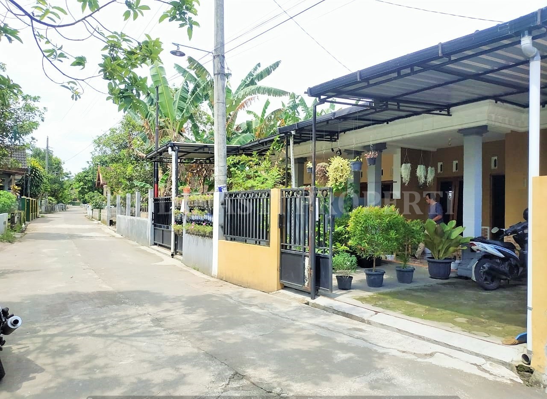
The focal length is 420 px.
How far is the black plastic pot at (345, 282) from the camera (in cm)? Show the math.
Edges: (336, 278), (352, 278)
True size ≈ 31.4 cm
Size in the image = 352 − 336 = 16 px
Distance = focal length × true size ÷ size in the image = 420 × 31.4 ÷ 16 = 824.2 cm
